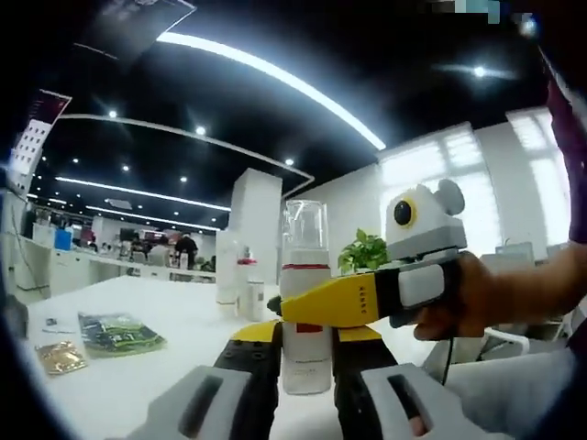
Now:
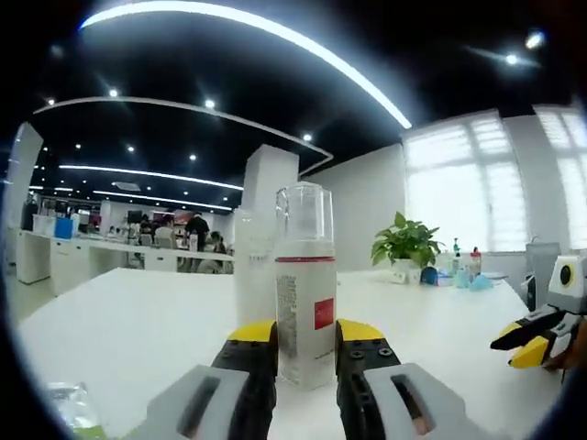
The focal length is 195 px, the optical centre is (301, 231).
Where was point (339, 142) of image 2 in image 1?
[319, 165]
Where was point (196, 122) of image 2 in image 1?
[188, 147]
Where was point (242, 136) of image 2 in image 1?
[229, 160]
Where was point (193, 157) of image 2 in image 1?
[183, 179]
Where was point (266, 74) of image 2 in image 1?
[251, 104]
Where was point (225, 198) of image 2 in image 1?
[213, 219]
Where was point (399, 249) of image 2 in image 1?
[359, 260]
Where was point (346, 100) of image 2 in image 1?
[323, 126]
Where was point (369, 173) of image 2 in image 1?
[347, 193]
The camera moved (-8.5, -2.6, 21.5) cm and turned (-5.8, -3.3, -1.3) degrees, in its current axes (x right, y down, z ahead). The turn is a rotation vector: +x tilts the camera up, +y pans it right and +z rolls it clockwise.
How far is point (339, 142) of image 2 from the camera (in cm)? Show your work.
Same point in image 1: (319, 165)
Lens distortion: too large to triangulate
Depth ≈ 266.1 cm
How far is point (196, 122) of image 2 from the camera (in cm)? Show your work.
Same point in image 1: (188, 147)
Lens distortion: too large to triangulate
Depth ≈ 230.0 cm
